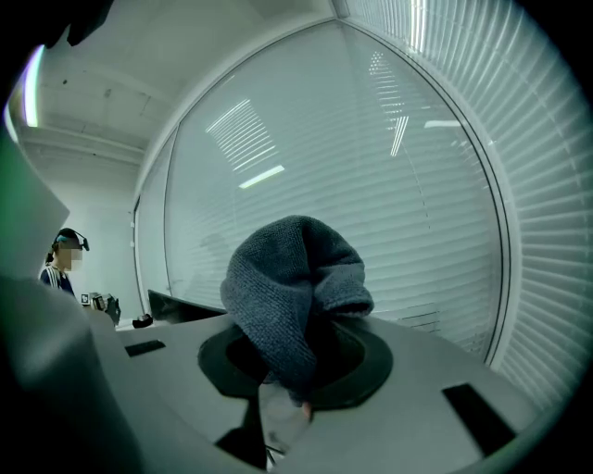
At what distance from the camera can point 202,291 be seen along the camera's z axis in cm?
49.8

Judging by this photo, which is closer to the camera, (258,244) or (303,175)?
(258,244)

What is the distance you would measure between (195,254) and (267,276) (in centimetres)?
59.6

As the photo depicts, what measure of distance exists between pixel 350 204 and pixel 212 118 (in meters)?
0.78

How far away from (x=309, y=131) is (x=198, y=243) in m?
0.56

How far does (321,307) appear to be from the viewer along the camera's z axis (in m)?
0.08

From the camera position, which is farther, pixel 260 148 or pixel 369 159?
pixel 260 148

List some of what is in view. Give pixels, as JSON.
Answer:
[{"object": "cloth", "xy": [287, 288]}]

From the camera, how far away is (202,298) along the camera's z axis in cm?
50.4

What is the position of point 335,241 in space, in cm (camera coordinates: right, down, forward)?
(2.9, 0.5, 10.4)

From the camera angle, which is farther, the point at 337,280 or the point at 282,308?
the point at 337,280

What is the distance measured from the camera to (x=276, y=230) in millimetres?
94

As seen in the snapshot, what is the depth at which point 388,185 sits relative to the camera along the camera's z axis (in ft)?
0.78

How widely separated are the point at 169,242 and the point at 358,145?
3.264 ft

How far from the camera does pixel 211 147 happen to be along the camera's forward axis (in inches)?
18.97

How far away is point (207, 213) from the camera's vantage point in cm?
47.0

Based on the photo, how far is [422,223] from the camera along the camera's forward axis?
21.0cm

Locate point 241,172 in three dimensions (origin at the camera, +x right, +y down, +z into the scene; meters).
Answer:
(-0.175, -0.194, 0.395)
